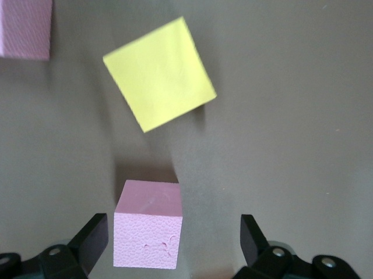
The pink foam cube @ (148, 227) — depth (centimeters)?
20.1cm

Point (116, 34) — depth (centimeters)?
20.6cm

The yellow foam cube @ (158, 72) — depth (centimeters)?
16.1cm

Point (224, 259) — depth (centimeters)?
30.0cm

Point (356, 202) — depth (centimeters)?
29.0cm

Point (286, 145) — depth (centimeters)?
25.6cm

